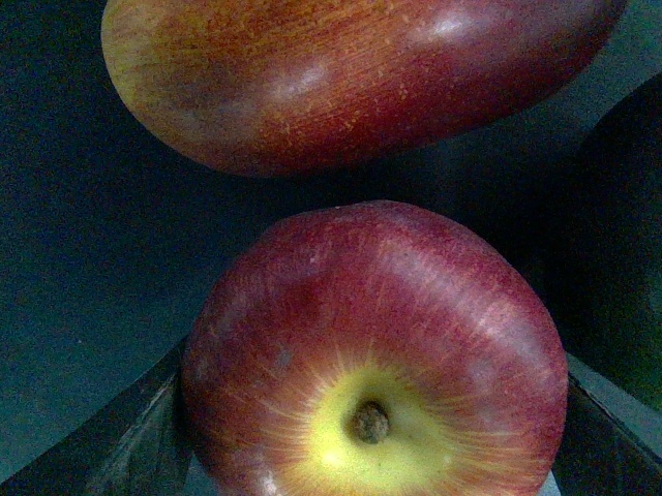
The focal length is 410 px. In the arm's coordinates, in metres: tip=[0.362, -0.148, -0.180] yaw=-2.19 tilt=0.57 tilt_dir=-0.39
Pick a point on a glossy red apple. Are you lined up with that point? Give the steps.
Glossy red apple: pixel (370, 355)
Spot straight below the gripper: (363, 345)
Error right in the image ≈ 0.004 m
Error up in the image ≈ 0.005 m (measured parallel to the ground, though from here the point appears below the landing spot)
Image right, in the arm's axes = (cos(yaw), sin(yaw)) = (cos(-2.19), sin(-2.19)) = (-0.580, -0.814)
Image up, in the arm's axes = (-sin(yaw), cos(yaw)) = (0.814, -0.580)
Move = error right * image right + error up * image up = 0.004 * (-0.580, -0.814) + 0.005 * (0.814, -0.580) = (0.002, -0.006) m
Target = tip + move = (0.362, -0.148) + (0.002, -0.006) = (0.364, -0.154) m
Distance to move = sqrt(0.002^2 + (-0.006)^2) = 0.006 m
Lined up (within 0.02 m)? 0.006 < 0.02, so yes
